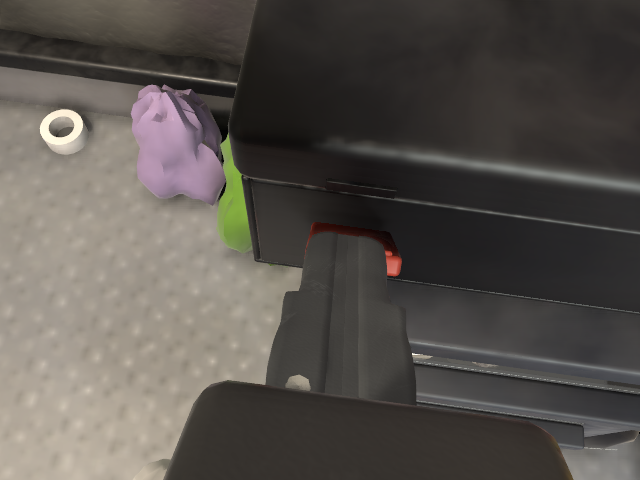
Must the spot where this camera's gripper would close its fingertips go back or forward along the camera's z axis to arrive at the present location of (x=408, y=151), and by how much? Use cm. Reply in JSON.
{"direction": "forward", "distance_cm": 3.9}

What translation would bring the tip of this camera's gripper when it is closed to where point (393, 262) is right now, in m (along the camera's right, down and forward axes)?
(0.020, 0.002, 0.044)

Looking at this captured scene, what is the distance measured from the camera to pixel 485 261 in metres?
0.289

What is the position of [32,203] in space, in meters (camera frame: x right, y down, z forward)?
(-0.604, -0.077, 1.214)

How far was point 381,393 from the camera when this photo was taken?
0.330ft

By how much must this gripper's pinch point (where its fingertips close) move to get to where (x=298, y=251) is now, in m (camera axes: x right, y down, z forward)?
(-0.019, 0.000, 0.141)

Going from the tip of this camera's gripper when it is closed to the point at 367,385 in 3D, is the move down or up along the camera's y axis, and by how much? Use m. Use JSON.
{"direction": "down", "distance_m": 0.020}

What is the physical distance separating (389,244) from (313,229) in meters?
0.033

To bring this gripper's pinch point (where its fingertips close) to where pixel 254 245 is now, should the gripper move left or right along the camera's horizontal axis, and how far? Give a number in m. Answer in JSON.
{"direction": "left", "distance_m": 0.042}

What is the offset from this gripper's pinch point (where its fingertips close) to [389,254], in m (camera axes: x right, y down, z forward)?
(0.019, -0.001, 0.045)

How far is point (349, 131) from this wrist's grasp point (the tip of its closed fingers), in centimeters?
5.9

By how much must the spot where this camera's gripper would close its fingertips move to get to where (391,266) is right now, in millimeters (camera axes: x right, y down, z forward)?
(19, 4, 44)

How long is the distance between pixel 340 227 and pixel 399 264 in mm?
48

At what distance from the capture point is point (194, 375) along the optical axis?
109.3 centimetres

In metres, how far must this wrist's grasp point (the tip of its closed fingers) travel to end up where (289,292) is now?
0.042

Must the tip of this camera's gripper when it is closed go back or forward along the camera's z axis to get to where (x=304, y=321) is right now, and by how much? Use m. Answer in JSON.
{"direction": "back", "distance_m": 0.049}

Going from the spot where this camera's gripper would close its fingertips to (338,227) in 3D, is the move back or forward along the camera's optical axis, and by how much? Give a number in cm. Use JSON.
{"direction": "forward", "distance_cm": 8.5}

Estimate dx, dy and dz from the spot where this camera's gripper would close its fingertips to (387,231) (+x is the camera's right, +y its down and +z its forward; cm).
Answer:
(2.5, -1.0, 10.3)

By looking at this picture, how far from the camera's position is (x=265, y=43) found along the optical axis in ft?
0.724
